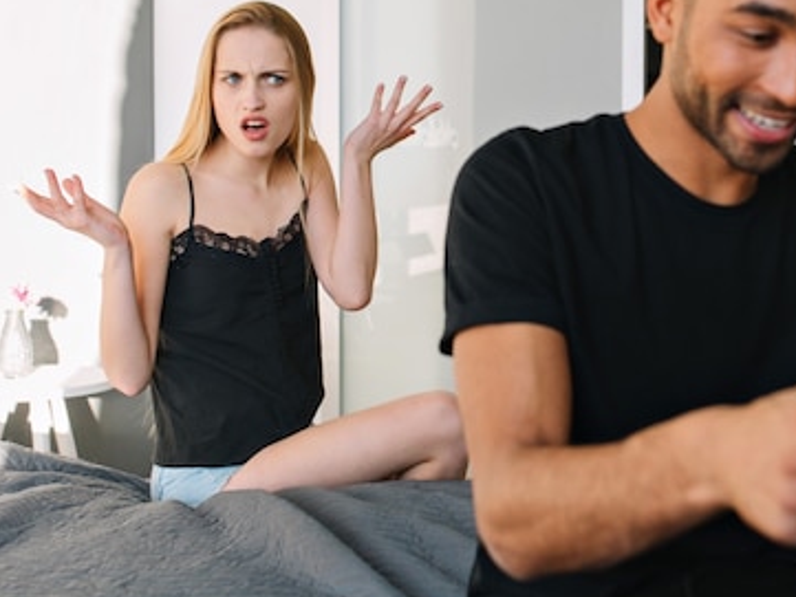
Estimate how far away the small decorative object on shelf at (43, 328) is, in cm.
357.4
